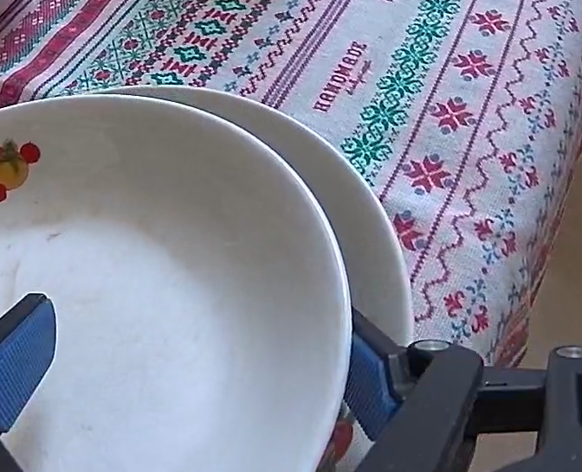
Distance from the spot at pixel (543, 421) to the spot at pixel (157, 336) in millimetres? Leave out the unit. 104
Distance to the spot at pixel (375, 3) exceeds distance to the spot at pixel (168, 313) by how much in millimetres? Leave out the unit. 115
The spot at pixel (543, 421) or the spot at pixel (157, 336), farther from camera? spot at pixel (157, 336)
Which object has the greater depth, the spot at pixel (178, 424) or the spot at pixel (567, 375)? spot at pixel (178, 424)
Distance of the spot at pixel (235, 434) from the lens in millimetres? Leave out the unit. 139
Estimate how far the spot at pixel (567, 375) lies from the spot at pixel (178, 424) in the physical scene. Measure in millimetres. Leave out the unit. 91
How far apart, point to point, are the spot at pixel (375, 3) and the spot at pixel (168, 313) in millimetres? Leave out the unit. 182
